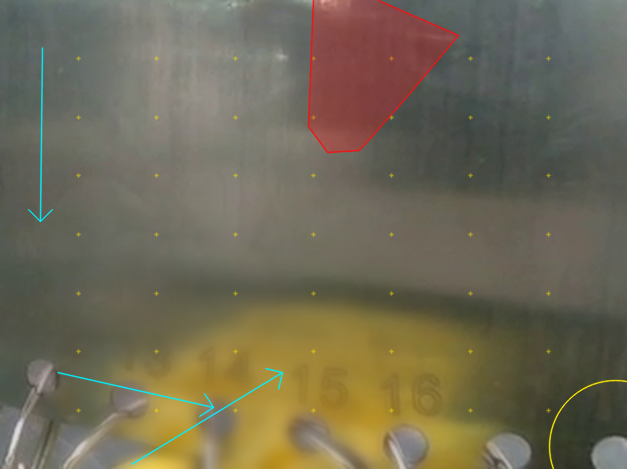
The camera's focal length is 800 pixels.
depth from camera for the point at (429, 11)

approximately 7.6 centimeters

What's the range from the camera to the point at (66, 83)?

approximately 8.1 centimeters

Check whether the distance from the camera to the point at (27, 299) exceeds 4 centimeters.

yep

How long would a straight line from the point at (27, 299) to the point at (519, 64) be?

approximately 5.6 centimeters

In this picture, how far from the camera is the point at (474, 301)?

approximately 8.1 centimeters

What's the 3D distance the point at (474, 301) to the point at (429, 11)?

approximately 2.8 centimeters

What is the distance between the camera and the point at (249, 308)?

approximately 8.3 centimeters

